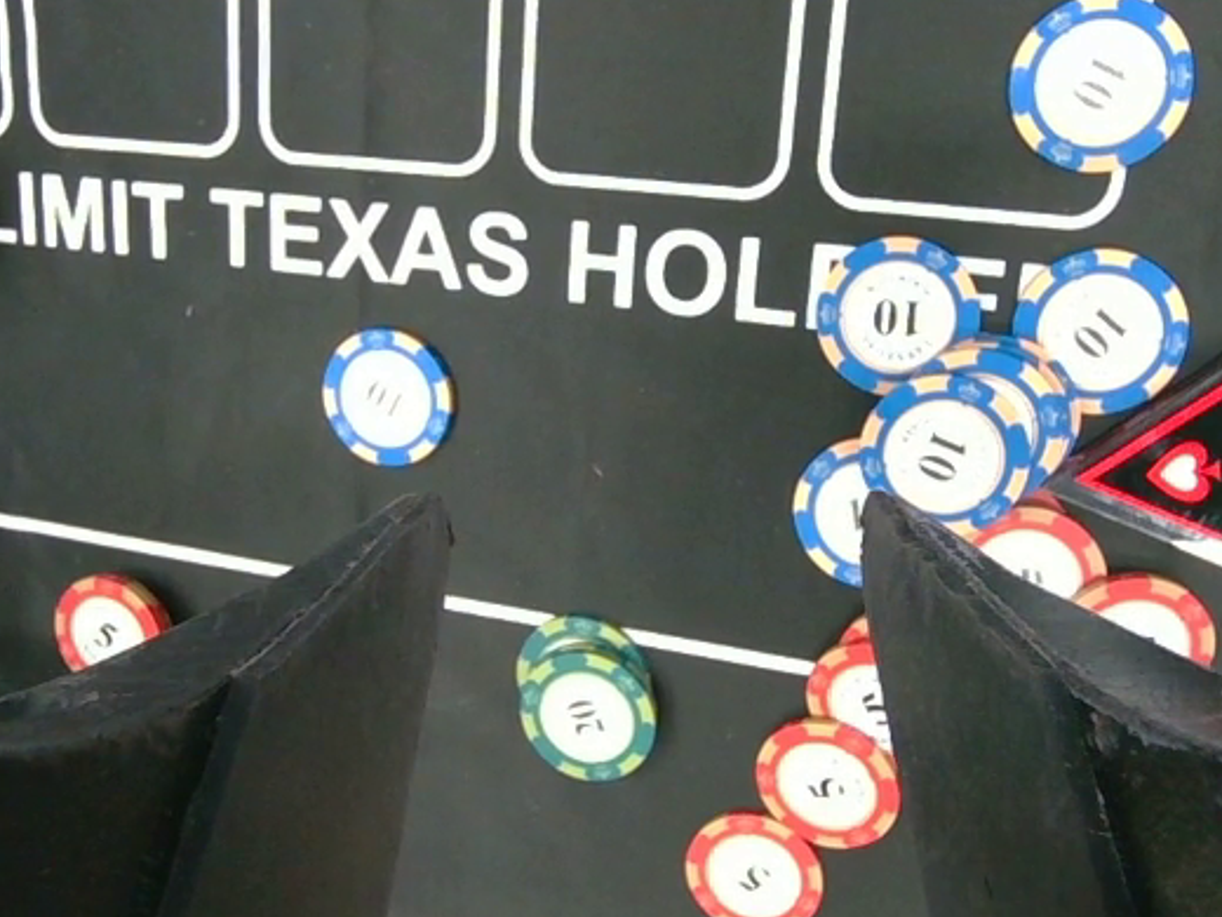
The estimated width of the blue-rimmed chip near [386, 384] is 1.6 in.
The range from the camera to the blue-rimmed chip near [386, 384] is 11.5 in.
